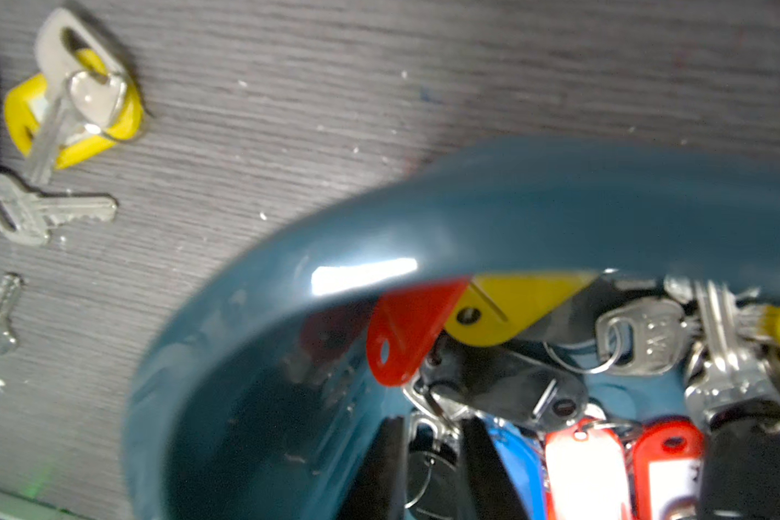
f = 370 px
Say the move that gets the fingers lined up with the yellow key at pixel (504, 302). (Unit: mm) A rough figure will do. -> right 13, up 36
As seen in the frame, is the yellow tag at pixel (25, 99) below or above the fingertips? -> above
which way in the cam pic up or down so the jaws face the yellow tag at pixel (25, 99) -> up
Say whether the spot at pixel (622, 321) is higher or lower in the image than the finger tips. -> higher
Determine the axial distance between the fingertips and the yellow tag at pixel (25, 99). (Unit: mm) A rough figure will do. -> 45
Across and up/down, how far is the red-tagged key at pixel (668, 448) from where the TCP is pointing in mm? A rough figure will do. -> right 65, down 14
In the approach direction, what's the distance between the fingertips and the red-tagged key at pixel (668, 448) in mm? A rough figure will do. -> 6
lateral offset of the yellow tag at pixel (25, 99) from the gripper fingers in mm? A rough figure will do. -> left 120
